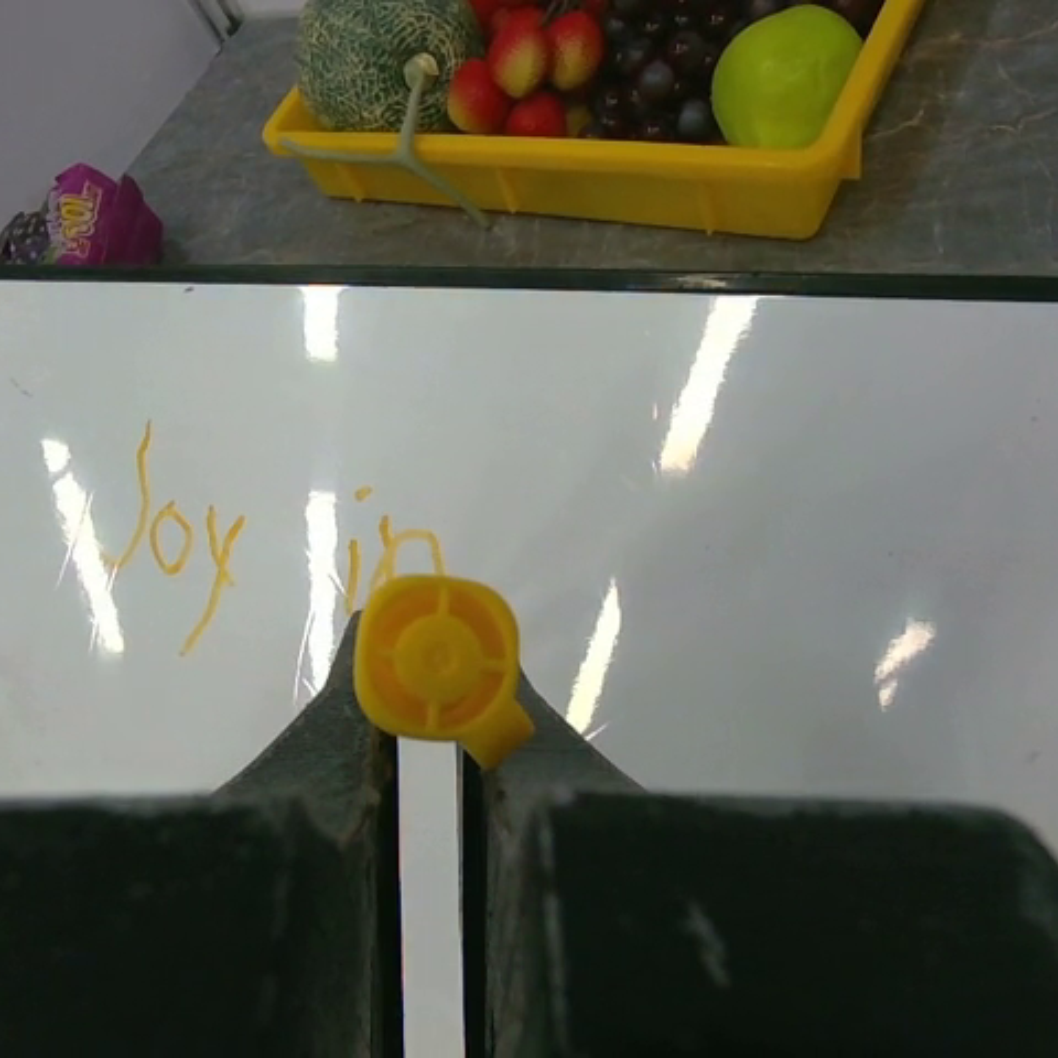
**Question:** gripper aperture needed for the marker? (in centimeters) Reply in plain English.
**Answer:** Just about 1.6cm.

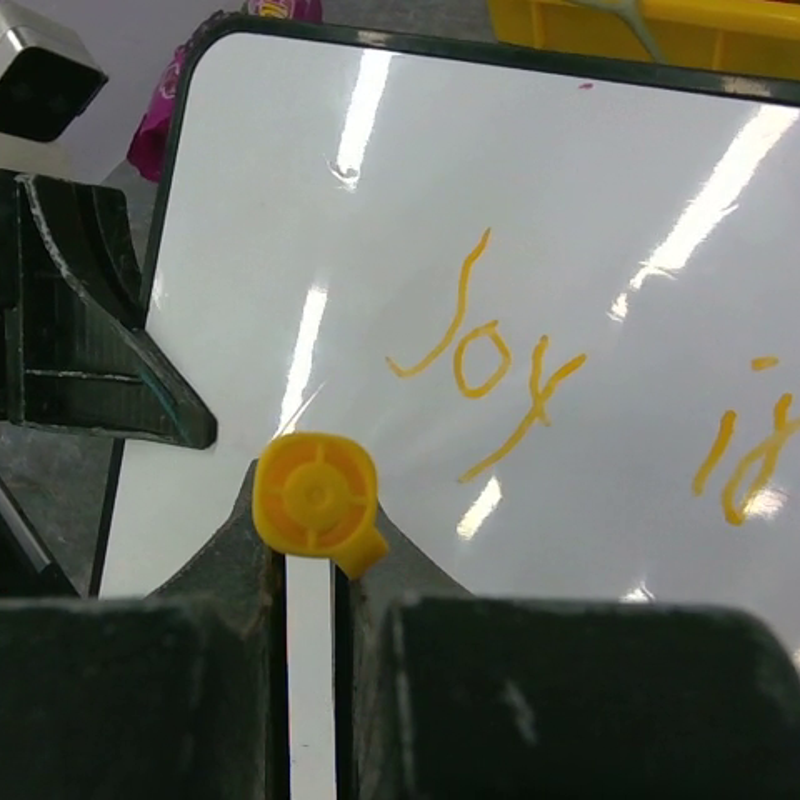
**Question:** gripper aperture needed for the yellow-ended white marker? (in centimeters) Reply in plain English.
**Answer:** Just about 1.6cm.

